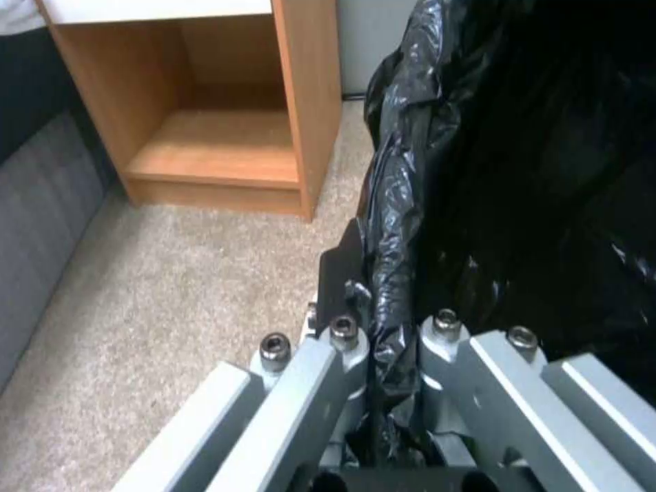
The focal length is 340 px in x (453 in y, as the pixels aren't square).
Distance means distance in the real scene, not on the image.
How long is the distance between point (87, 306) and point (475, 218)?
622mm

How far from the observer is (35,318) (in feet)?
1.799

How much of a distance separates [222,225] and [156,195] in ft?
0.553

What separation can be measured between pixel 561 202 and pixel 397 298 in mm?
146

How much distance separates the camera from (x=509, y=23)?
134 millimetres

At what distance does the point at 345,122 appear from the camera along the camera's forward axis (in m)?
0.809

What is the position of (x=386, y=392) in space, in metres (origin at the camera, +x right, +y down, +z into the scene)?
(0.017, 0.032, 0.098)

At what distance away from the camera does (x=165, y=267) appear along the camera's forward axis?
0.597 metres

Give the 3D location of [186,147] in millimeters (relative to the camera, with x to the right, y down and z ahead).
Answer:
(-293, -154, 695)

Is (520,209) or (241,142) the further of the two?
(241,142)

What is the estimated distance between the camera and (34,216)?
0.533 meters

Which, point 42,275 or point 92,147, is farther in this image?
point 92,147

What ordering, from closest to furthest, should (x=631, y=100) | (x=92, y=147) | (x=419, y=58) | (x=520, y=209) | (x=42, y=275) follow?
1. (x=419, y=58)
2. (x=631, y=100)
3. (x=520, y=209)
4. (x=42, y=275)
5. (x=92, y=147)

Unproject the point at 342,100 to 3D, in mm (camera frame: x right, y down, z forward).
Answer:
(38, -280, 867)

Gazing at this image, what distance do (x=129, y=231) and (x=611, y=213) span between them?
28.75 inches

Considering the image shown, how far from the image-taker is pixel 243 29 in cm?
77.3

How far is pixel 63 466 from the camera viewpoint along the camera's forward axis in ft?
1.378

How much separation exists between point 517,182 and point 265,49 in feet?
2.378

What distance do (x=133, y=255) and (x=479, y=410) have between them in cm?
67.2

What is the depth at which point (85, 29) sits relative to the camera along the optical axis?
55.6cm

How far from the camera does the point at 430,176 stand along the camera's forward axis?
123 millimetres

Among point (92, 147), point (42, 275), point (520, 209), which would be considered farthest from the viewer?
point (92, 147)

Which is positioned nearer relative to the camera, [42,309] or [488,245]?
[488,245]
